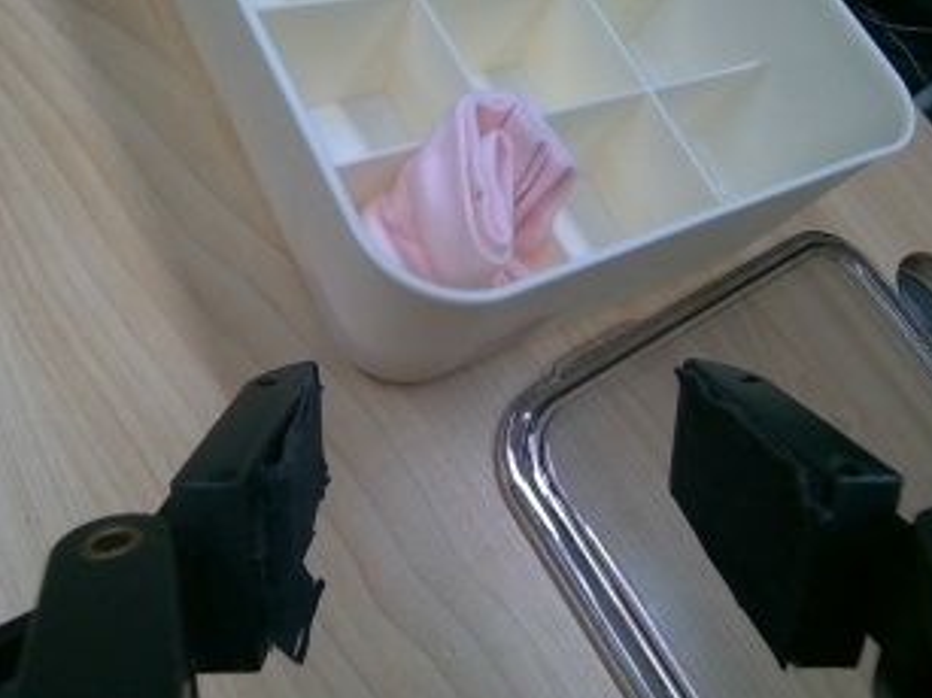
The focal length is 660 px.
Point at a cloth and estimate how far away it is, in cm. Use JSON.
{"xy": [478, 195], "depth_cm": 17.3}
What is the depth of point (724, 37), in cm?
26.2
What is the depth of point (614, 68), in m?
0.236
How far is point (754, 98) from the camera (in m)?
0.260
